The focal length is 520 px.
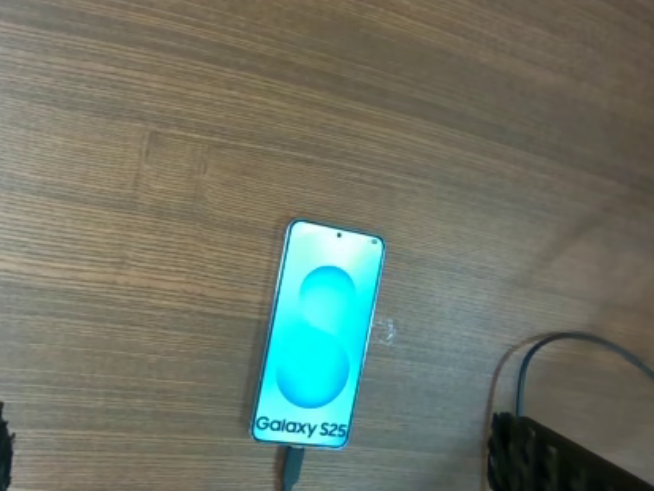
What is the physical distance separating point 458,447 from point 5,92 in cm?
38.9

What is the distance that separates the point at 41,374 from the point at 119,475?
0.079m

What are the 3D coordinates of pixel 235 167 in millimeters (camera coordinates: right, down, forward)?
(-59, -50, 324)

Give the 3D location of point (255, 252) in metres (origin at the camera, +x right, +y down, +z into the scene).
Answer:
(-0.047, 0.005, 0.330)

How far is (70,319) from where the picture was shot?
0.933 feet

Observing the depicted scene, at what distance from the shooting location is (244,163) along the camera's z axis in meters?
0.327

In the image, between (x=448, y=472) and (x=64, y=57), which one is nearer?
(x=64, y=57)

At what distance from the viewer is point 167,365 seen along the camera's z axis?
1.010ft

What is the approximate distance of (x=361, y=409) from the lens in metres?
0.364

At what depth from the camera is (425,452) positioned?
1.267 ft

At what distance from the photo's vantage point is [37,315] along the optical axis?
277 mm

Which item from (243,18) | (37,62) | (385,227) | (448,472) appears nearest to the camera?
(37,62)

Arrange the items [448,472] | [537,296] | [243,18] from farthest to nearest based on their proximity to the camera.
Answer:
1. [537,296]
2. [448,472]
3. [243,18]

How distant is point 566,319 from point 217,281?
0.287m

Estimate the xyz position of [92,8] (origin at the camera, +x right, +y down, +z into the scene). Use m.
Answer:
(-0.137, -0.139, 0.287)

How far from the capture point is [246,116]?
1.070 feet

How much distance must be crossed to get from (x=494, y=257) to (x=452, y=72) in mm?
141

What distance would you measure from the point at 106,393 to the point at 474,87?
0.332 m

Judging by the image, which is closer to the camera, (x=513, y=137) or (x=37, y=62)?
(x=37, y=62)

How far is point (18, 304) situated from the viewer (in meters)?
0.273

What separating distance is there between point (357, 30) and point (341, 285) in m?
0.173

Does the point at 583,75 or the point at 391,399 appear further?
the point at 583,75

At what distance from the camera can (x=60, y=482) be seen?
0.930ft
